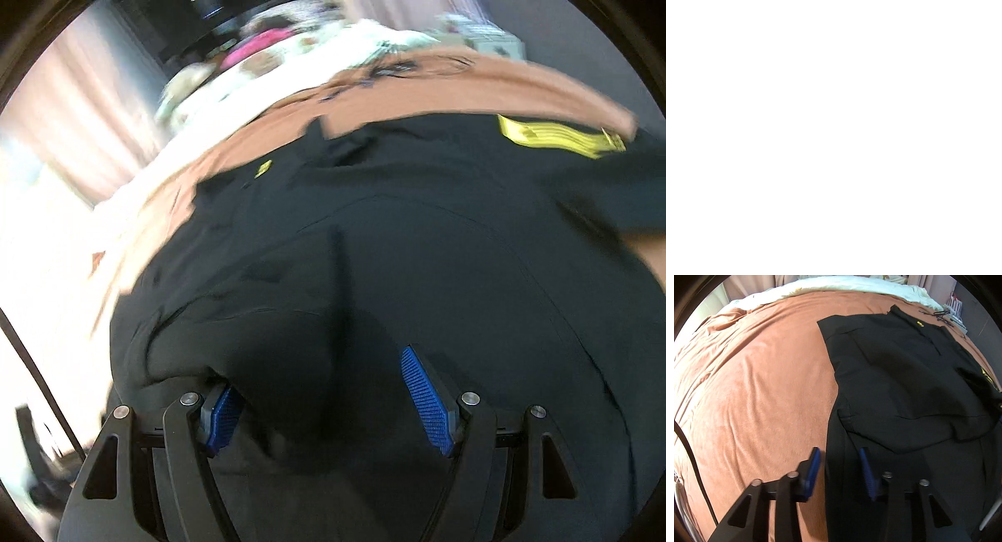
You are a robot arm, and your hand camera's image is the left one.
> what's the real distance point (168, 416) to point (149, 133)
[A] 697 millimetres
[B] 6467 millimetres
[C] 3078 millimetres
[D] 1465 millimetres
[D] 1465 millimetres
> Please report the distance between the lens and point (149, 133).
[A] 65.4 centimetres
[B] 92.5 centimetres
[B] 92.5 centimetres
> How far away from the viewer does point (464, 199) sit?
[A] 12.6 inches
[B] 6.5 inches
[B] 6.5 inches
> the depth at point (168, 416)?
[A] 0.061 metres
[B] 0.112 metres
[A] 0.061 metres
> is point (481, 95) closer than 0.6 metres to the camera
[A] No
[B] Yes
[B] Yes
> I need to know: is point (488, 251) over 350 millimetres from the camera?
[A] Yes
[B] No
[B] No
